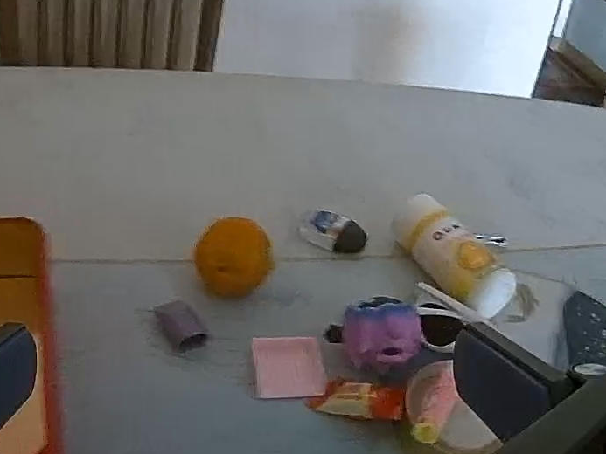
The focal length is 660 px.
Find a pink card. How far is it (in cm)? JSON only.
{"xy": [289, 364], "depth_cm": 39.6}
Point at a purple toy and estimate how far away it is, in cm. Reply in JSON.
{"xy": [381, 337], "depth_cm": 38.3}
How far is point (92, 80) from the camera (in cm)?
68.9
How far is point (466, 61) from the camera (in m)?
1.516
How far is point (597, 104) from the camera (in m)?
2.638
